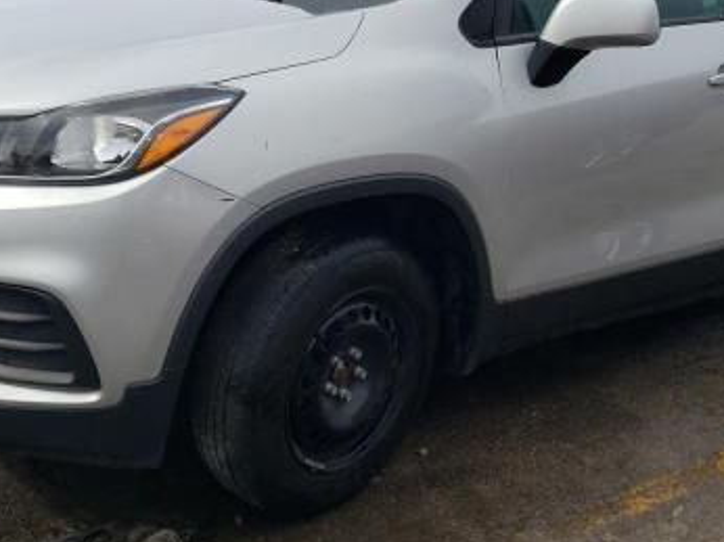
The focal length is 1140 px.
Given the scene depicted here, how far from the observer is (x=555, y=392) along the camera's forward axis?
3.88 metres

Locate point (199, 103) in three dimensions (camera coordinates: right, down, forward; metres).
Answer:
(-0.35, -0.37, 2.48)

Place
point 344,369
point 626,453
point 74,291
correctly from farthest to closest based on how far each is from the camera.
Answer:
point 626,453 → point 344,369 → point 74,291

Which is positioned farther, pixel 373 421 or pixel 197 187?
pixel 373 421

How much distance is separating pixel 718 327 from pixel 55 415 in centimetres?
299

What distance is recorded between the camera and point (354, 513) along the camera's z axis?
3.05m

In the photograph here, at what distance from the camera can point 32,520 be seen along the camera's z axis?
9.73 ft

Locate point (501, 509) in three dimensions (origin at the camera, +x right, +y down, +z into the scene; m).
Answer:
(0.37, 0.64, 3.09)

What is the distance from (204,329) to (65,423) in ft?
1.17

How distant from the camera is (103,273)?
239 centimetres

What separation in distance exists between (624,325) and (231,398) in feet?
7.62

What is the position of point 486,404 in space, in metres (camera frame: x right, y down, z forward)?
(0.41, 0.44, 3.76)

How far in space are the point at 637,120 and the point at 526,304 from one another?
62cm

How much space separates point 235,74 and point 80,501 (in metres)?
1.25

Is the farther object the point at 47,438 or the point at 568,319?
the point at 568,319

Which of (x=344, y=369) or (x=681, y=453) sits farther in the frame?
(x=681, y=453)

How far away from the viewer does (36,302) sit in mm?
2430

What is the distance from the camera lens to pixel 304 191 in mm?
2592

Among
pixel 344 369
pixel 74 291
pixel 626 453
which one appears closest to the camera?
pixel 74 291

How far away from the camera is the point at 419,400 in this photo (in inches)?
123

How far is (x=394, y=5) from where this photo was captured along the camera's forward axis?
285cm

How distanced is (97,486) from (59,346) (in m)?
0.80

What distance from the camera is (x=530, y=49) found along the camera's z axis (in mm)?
3018
